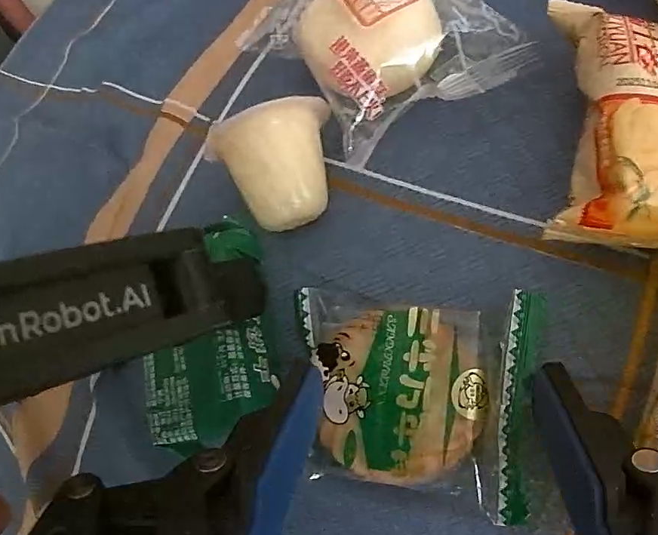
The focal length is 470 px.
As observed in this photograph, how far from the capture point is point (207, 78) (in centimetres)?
22.3

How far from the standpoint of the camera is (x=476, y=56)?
0.145 m

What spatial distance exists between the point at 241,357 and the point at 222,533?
0.241 feet

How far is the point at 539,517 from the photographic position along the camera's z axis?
0.109 m

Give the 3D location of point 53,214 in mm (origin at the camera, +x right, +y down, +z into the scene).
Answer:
(-162, -28, 235)

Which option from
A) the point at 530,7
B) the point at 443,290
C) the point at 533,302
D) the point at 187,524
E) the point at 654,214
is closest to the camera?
the point at 187,524

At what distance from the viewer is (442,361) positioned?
4.67 inches

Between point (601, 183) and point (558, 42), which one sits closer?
point (601, 183)

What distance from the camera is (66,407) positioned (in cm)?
18.7

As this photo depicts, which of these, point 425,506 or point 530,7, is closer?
point 425,506

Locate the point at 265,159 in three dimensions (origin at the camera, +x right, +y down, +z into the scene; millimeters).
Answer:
(-22, -35, 151)

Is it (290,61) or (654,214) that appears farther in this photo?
(290,61)

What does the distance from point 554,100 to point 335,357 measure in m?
0.121

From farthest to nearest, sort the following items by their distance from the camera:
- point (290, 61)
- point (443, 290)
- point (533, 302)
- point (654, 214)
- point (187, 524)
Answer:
point (290, 61)
point (443, 290)
point (533, 302)
point (654, 214)
point (187, 524)

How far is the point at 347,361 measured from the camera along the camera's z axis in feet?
0.421

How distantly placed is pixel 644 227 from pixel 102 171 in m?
0.247

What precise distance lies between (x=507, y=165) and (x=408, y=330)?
0.230 ft

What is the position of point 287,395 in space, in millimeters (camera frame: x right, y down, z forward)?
(-10, 29, 103)

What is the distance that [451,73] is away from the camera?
14.6cm

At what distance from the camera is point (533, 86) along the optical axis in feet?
0.510

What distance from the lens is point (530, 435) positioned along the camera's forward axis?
110 millimetres

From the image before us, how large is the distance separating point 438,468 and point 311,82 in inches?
6.37

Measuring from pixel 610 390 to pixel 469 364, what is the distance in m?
0.045
